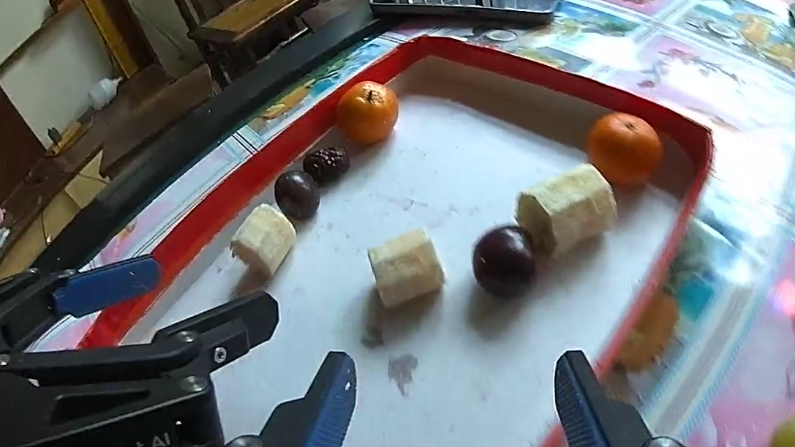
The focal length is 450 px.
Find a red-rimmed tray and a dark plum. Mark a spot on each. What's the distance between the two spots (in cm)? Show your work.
Red-rimmed tray: at (691, 200), depth ~ 17.9 cm
Dark plum: at (503, 261), depth ~ 17.5 cm
Offset across the image ~ 9.0 cm
Depth offset = 17.9 - 17.5 = 0.4 cm
Distance = sqrt(offset across the image**2 + depth offset**2) = sqrt(9.0**2 + 0.4**2) = 9.0 cm
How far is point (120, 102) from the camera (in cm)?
137.1
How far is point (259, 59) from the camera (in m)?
1.180
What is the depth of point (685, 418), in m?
0.149
